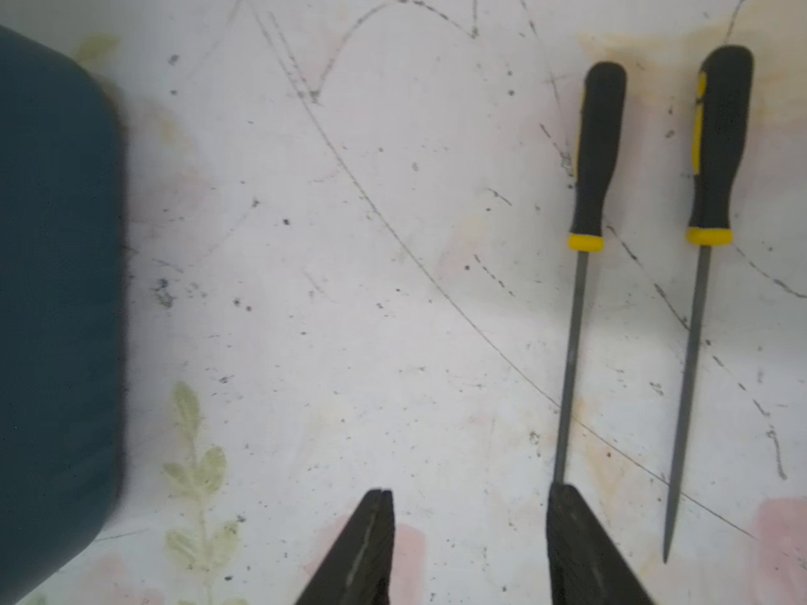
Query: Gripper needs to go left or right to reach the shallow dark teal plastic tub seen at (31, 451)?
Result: left
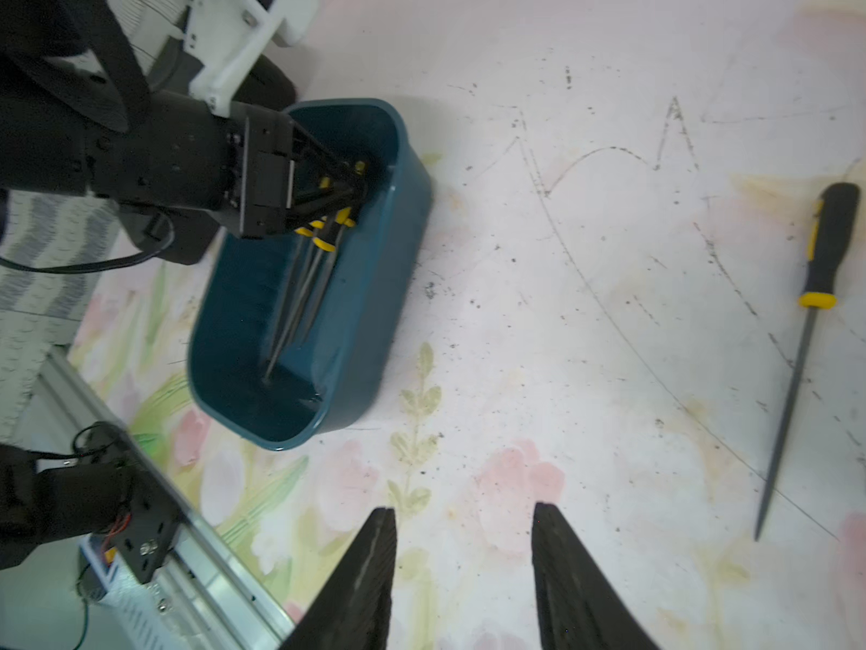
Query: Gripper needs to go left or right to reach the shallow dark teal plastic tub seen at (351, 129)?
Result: left
